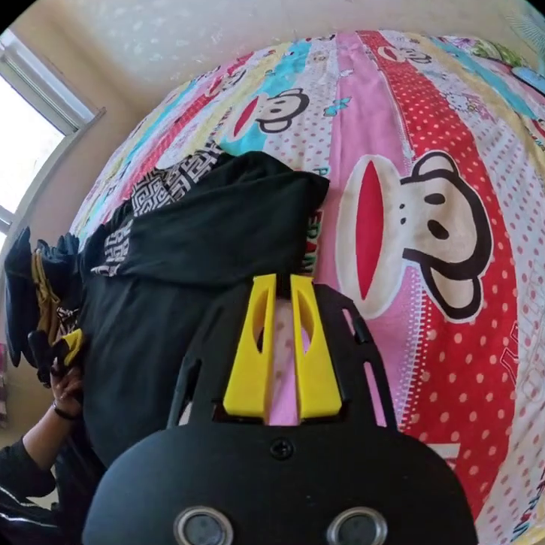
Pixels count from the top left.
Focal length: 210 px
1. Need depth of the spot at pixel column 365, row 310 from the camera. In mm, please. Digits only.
163
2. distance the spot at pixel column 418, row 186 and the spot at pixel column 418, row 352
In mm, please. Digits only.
169
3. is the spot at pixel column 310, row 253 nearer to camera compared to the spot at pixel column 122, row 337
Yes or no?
yes
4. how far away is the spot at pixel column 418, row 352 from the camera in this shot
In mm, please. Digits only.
123
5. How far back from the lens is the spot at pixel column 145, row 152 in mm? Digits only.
570
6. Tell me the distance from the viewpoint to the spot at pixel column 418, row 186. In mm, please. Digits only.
182
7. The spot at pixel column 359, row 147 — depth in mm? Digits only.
240
